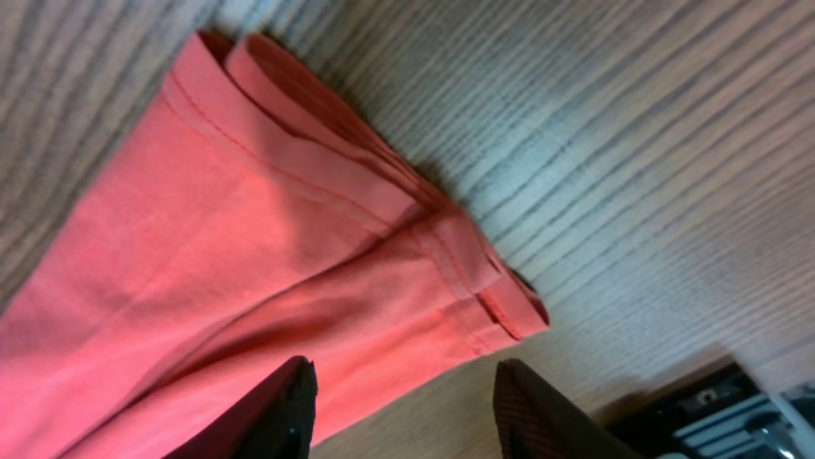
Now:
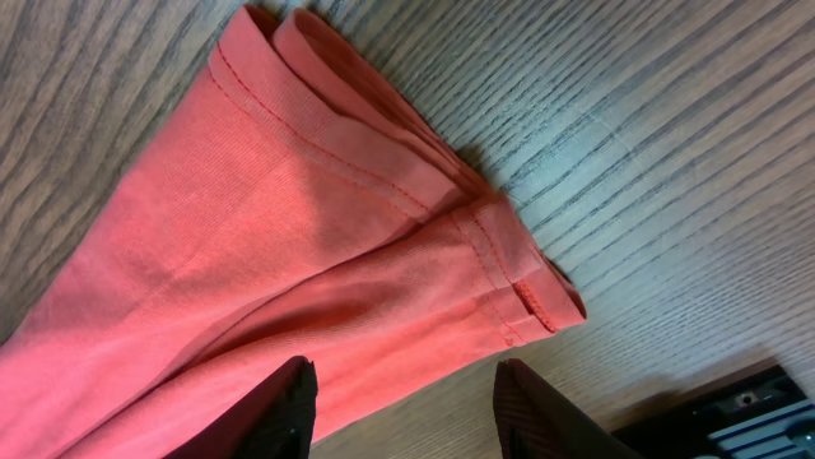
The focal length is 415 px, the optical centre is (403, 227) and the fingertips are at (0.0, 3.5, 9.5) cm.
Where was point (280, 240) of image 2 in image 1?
[243, 259]
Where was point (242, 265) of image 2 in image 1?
[205, 286]
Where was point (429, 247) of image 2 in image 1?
[390, 262]
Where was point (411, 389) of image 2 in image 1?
[386, 401]
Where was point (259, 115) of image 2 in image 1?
[214, 138]
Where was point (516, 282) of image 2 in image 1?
[478, 292]
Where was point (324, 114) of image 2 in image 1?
[279, 136]
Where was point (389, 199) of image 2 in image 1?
[349, 216]
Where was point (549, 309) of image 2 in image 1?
[513, 317]
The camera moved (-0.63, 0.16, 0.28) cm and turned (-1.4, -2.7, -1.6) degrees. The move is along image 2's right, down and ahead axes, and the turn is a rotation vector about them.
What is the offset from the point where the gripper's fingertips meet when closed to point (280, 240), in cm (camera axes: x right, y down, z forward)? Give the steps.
Same point in image 1: (243, 259)
Lens distortion: small
Corrected for the turn = (243, 259) rotated by (1.4, 2.7, 1.6) degrees = (265, 244)
Parallax in x = 265 − 280 = -15 px
Pixels from centre = 265 − 403 = -138 px
Depth = (focal length × move right − pixels from centre × move ahead) ÷ parallax = (415 × (-0.63) − (-138) × 0.28) ÷ (-15) = (-261.45 − (-38.64)) ÷ (-15) = -222.81 ÷ (-15) = 14.9 cm
Right of the camera = (x − centre x) × depth ÷ focal length = (280 − 403) × 14.9 ÷ 415 = -4.4 cm
Down from the camera = (y − centre y) × depth ÷ focal length = (240 − 227) × 14.9 ÷ 415 = 0.5 cm
From the fingertips = (right, down, depth) − fingertips = (-4.4, 0.5, 14.9) − (0.0, 3.5, 9.5) = (-4.4, -3.0, 5.4) cm
Between the fingers? no
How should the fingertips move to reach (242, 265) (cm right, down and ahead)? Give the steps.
Same point in image 1: (205, 286)
Lens distortion: small
Corrected for the turn = (205, 286) rotated by (1.4, 2.7, 1.6) degrees = (228, 269)
Parallax in x = 228 − 242 = -14 px
Pixels from centre = 228 − 403 = -175 px
Depth = (focal length × move right − pixels from centre × move ahead) ÷ parallax = (415 × (-0.63) − (-175) × 0.28) ÷ (-14) = (-261.45 − (-49)) ÷ (-14) = -212.45 ÷ (-14) = 15.2 cm
Right of the camera = (x − centre x) × depth ÷ focal length = (242 − 403) × 15.2 ÷ 415 = -5.9 cm
Down from the camera = (y − centre y) × depth ÷ focal length = (265 − 227) × 15.2 ÷ 415 = 1.4 cm
From the fingertips = (right, down, depth) − fingertips = (-5.9, 1.4, 15.2) − (0.0, 3.5, 9.5) = (-5.9, -2.1, 5.7) cm
Between the fingers? no
